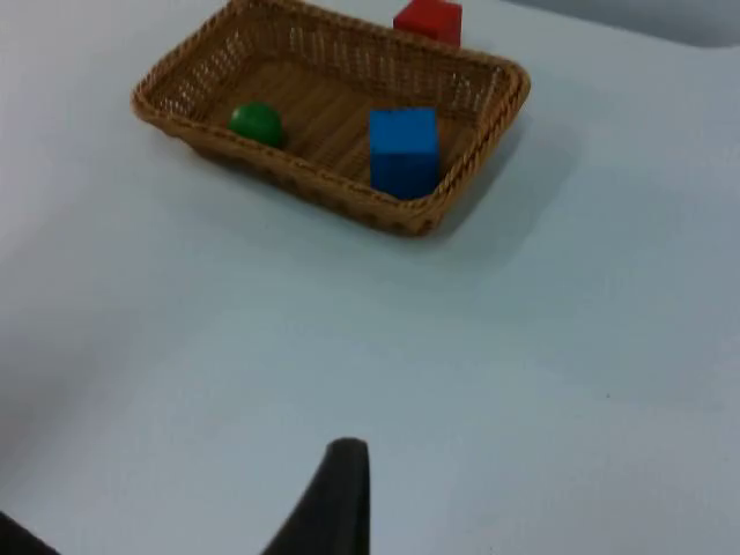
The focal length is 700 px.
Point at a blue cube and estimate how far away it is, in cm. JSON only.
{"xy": [404, 152], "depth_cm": 50.9}
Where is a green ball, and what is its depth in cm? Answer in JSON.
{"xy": [256, 121], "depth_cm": 56.3}
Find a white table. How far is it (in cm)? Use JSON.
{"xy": [555, 348], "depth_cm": 46.5}
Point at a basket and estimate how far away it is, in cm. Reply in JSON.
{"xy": [407, 215], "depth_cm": 47.6}
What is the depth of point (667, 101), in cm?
63.2
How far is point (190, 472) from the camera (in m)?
0.42
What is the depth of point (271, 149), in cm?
52.3
